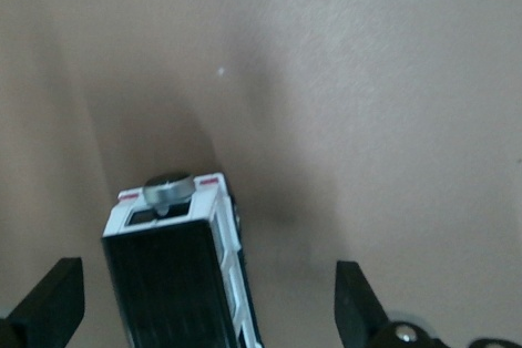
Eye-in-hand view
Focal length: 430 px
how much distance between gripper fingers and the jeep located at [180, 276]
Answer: 1.4 centimeters
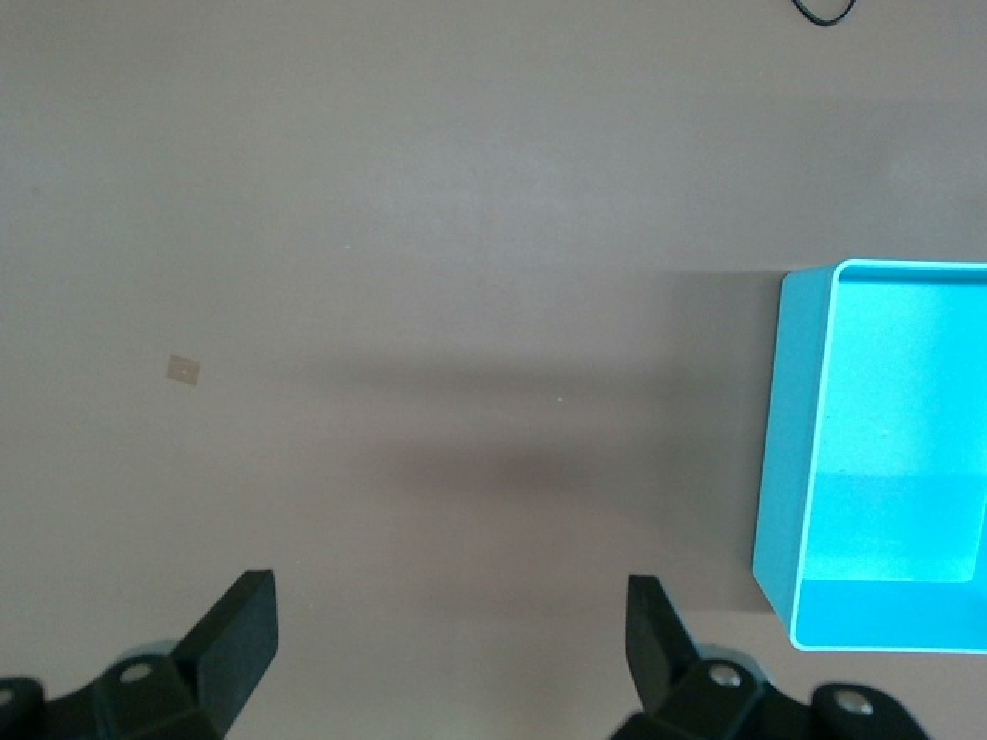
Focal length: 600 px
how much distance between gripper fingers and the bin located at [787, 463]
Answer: 43.7 centimeters
